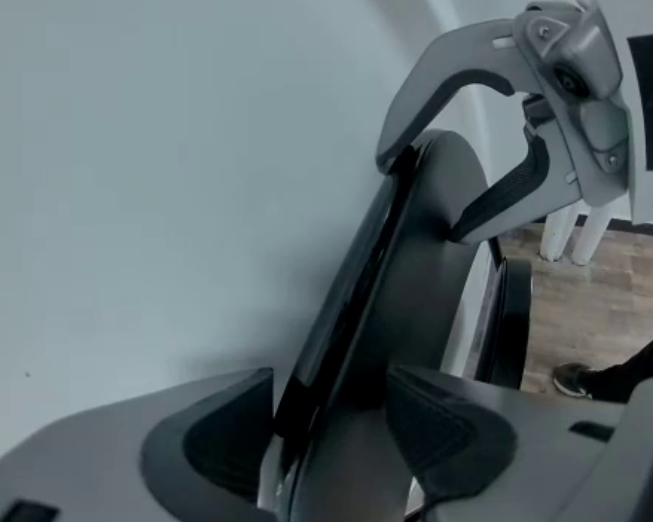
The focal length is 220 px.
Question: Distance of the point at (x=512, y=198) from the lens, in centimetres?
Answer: around 11.1 centimetres

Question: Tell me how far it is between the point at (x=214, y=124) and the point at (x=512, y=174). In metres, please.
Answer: around 0.167 metres

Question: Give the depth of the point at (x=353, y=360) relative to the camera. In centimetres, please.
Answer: around 9.3 centimetres

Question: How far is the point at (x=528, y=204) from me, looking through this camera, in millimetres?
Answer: around 105 millimetres

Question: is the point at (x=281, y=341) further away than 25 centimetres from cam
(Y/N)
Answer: N

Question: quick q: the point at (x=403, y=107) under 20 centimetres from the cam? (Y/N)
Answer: Y

